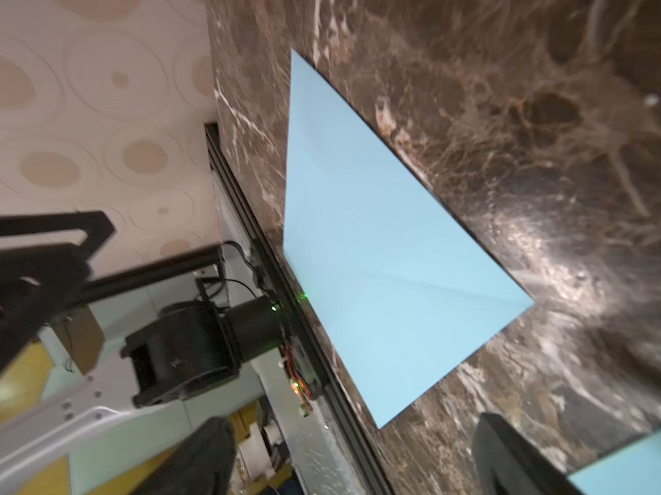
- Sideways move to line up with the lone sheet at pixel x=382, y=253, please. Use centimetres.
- Right: 1.5 centimeters
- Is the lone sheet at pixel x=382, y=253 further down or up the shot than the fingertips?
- Up
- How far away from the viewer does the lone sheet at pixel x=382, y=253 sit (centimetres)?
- About 17.1 centimeters
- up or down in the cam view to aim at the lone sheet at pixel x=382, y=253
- Up
